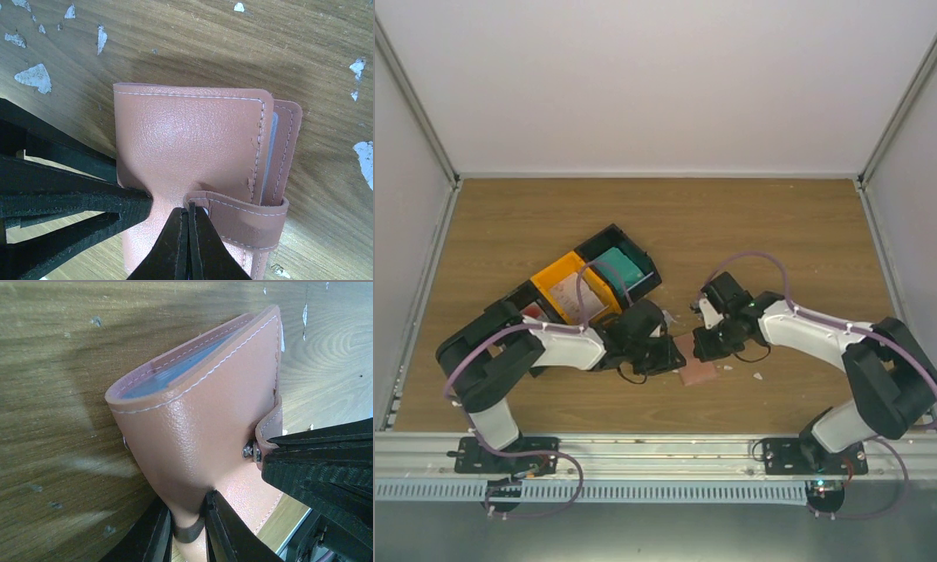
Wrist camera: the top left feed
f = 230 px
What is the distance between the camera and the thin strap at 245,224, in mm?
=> 91 mm
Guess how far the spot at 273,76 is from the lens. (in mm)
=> 92 mm
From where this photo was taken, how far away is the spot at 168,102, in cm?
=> 9.2 cm
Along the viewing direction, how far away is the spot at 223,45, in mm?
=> 97 mm
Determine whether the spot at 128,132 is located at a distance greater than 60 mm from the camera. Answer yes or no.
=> Yes
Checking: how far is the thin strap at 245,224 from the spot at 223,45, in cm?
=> 7.4 cm
